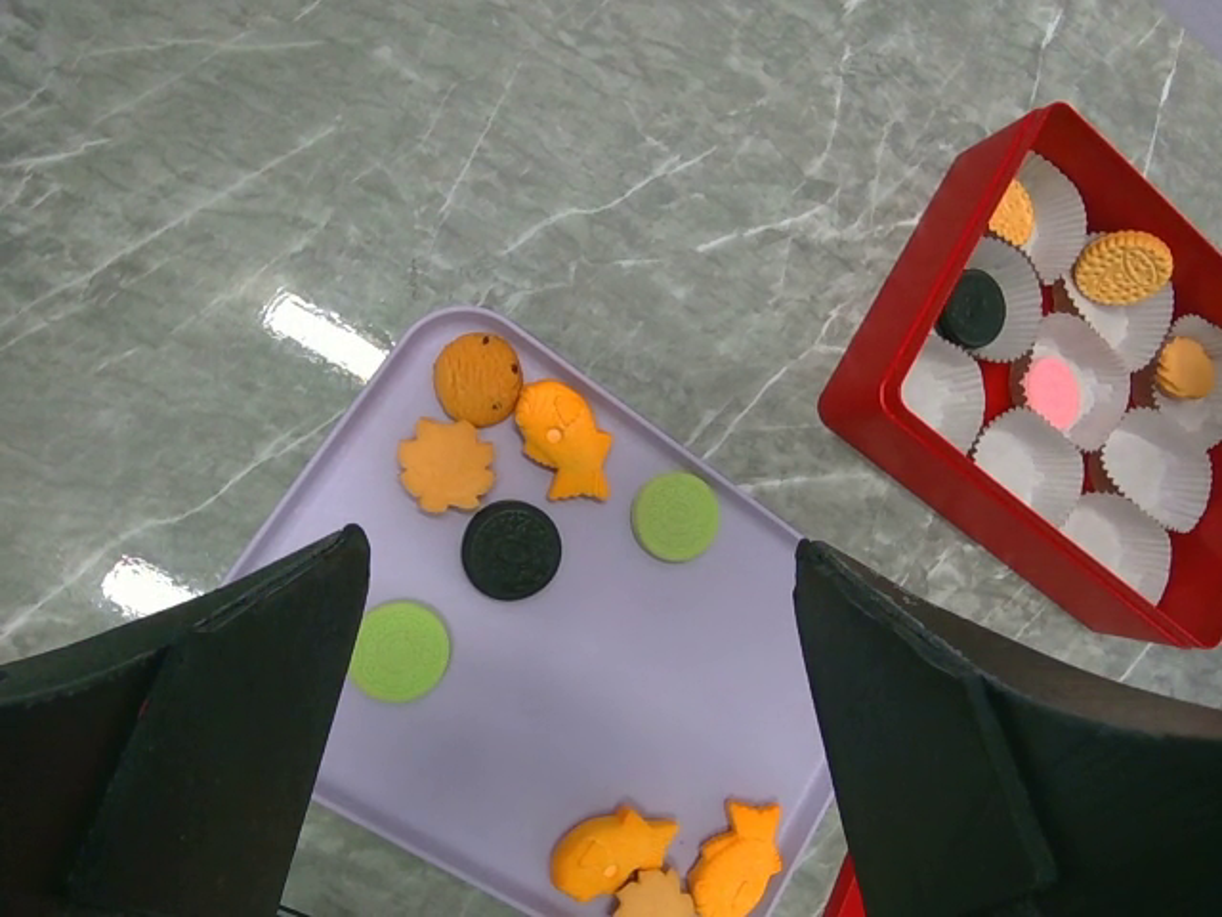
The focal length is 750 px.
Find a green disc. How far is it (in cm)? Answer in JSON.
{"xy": [401, 658], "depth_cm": 32.9}
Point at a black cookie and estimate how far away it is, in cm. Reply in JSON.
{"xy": [510, 543], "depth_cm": 34.1}
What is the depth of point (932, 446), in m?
0.36
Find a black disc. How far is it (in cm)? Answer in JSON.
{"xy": [974, 316], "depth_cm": 41.9}
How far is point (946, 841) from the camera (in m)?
0.08
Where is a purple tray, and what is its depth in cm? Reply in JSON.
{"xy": [587, 696], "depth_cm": 36.0}
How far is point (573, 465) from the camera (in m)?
0.35
